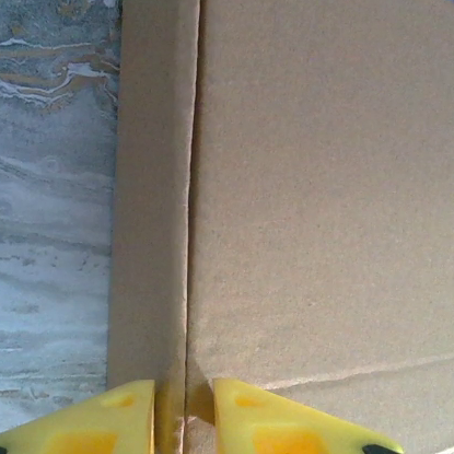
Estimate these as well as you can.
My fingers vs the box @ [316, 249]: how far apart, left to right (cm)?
Right by 3.3cm.
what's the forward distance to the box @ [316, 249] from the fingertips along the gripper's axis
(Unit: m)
0.026m.
